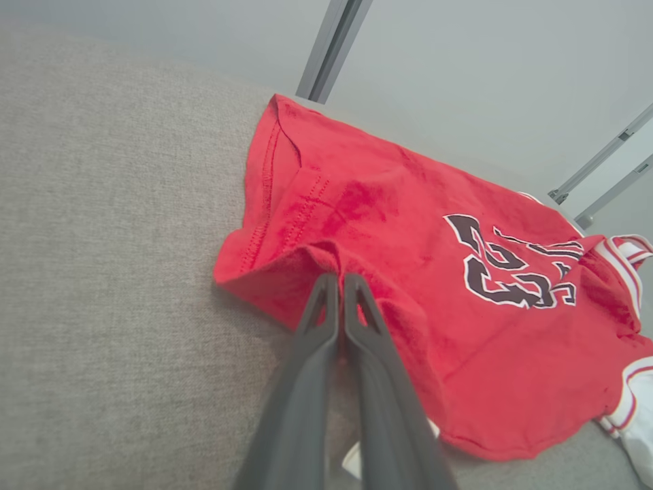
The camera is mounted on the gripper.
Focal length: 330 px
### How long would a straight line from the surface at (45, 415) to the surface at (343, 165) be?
roughly 212 millimeters

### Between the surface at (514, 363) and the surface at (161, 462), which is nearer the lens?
the surface at (161, 462)

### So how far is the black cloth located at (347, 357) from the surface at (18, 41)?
There isn't a black cloth in this view.

